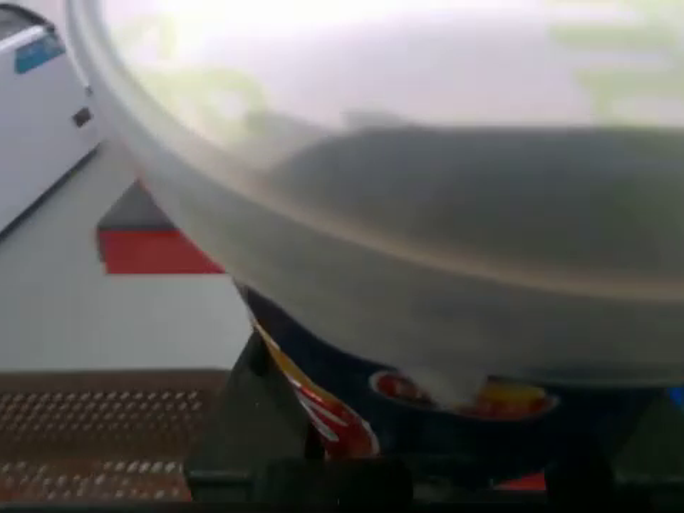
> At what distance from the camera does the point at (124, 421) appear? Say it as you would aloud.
Sixteen inches
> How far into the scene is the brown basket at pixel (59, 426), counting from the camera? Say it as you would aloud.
Sixteen inches
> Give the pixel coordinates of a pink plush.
Not in frame
